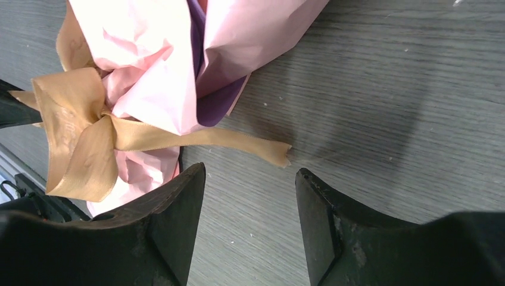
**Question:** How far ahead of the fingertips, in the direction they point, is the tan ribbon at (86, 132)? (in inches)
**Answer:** 0.5 inches ahead.

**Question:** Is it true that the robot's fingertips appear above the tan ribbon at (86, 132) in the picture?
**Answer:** No.

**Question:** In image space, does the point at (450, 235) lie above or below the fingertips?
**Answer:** The point at (450, 235) appears below the fingertips in the image.

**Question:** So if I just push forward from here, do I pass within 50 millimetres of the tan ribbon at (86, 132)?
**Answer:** No

